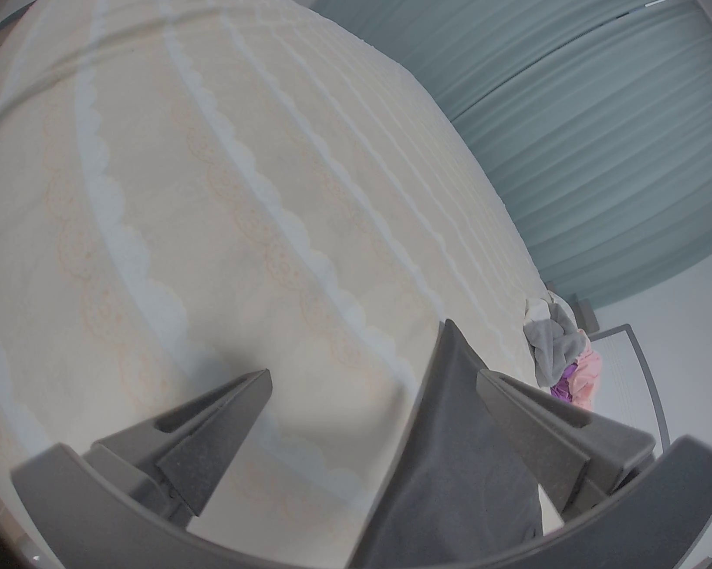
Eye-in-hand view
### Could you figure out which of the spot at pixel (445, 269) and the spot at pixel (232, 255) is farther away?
the spot at pixel (445, 269)

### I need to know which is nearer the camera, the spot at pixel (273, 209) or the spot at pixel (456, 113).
the spot at pixel (273, 209)

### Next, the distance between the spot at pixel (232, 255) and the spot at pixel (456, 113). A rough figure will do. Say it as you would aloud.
one hundred fifty-nine centimetres

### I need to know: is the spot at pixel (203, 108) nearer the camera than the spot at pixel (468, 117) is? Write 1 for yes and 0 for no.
1

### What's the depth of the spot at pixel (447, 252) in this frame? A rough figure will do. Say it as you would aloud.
twenty-five centimetres

